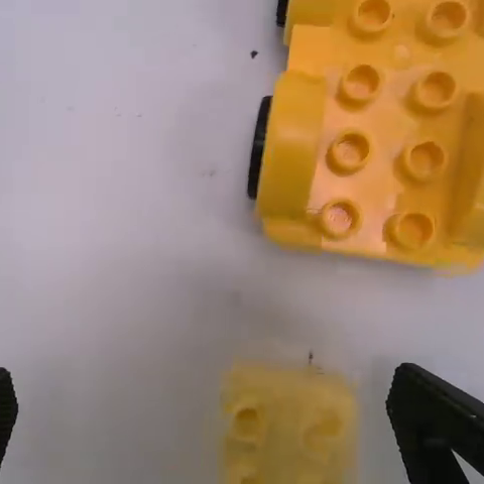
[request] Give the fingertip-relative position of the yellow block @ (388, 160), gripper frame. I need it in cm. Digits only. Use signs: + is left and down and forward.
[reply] -4.3, -5.1, 1.9
